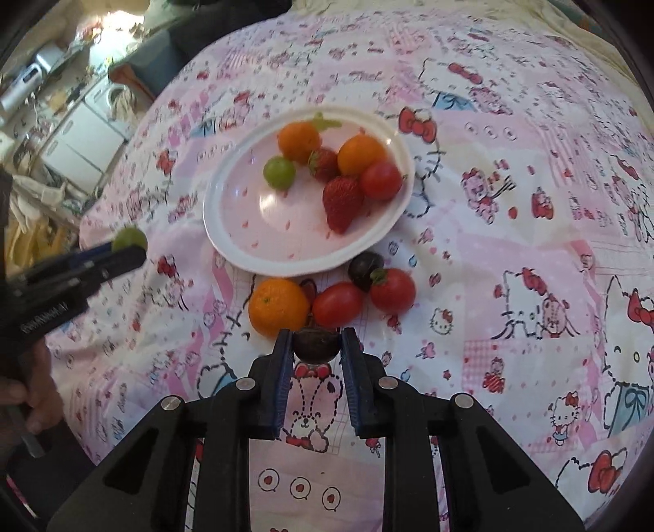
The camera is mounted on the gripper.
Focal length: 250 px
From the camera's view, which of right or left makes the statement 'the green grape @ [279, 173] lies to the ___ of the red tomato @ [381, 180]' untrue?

Right.

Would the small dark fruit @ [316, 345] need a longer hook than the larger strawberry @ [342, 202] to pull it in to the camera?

No.

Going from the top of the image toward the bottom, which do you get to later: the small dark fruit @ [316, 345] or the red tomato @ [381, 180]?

The small dark fruit.

